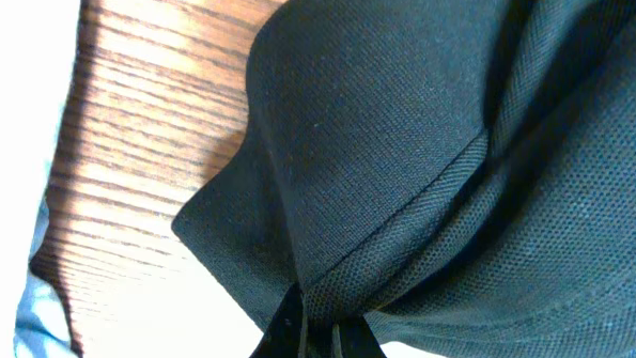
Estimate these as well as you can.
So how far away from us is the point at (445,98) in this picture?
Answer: 3.8 inches
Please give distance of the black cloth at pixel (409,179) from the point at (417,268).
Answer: 0.9 inches
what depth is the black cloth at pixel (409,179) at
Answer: 3.6 inches
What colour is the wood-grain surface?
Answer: Brown
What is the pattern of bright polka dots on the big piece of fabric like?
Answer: It has no polka dots; it's plain.
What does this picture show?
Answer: A close-up of a crumpled dark cloth on a wood-grain surface, with the dark tips of a gripper at the bottom edge and some pale material at the left.
